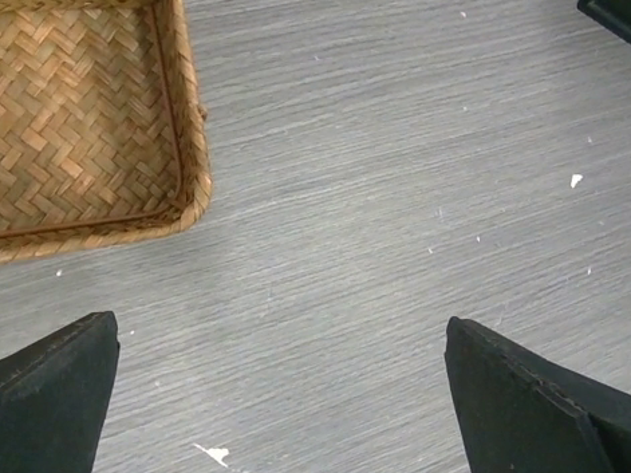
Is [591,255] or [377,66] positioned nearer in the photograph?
[377,66]

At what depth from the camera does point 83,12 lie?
26.0 centimetres

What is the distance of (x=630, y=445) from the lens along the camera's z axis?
6.9 cm

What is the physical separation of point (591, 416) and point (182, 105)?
206 millimetres

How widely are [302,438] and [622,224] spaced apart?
0.857 feet

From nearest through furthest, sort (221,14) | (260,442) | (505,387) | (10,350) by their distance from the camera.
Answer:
(505,387), (10,350), (221,14), (260,442)

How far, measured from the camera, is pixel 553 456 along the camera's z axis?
0.288 ft

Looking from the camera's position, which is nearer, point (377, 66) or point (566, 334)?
point (377, 66)

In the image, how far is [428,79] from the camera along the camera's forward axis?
0.335 meters

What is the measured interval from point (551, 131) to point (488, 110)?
5.0 centimetres

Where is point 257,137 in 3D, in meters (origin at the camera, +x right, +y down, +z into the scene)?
(-0.030, -0.051, 0.300)

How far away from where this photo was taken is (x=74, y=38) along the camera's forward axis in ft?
0.854

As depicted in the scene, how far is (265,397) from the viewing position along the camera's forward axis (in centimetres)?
31.6

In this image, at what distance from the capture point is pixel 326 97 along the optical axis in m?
0.312

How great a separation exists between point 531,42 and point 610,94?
2.84 inches

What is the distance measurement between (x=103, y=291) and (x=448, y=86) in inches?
8.73

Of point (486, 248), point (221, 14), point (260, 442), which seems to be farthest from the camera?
point (486, 248)

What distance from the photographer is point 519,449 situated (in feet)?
0.332

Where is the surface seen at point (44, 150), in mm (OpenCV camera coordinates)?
(-124, -39, 260)

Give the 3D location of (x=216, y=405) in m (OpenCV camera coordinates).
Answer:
(-0.053, 0.090, 0.305)

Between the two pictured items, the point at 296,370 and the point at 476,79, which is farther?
the point at 476,79

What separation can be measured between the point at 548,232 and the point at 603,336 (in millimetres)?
93

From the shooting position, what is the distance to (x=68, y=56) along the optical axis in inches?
10.24
